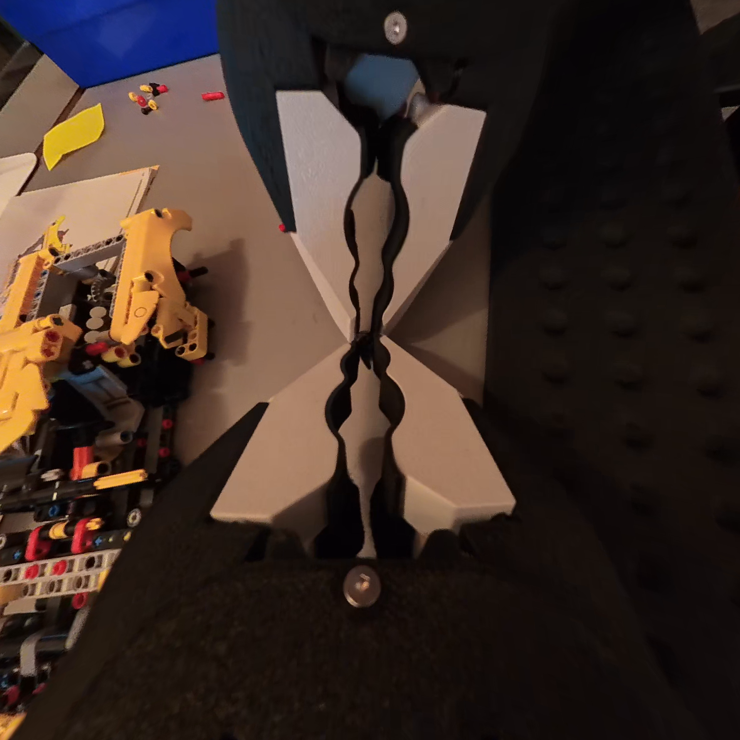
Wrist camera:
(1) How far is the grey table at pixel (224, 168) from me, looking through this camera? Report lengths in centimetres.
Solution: 26.3 cm
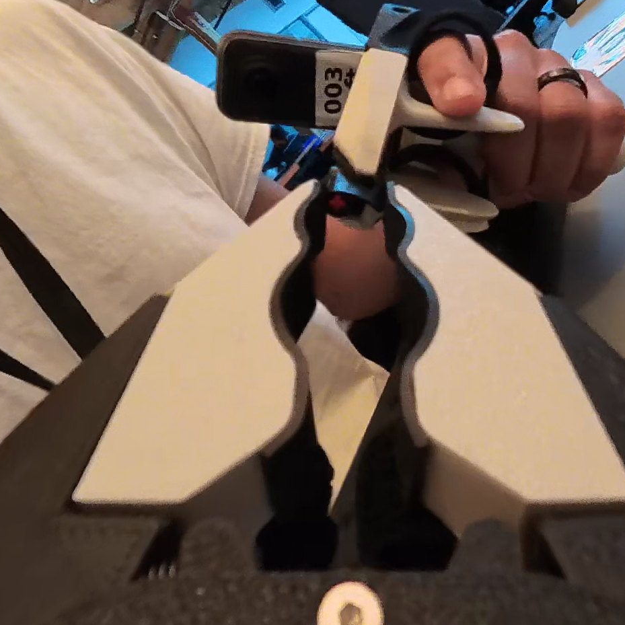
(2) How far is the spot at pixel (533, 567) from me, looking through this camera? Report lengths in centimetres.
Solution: 6.5 cm
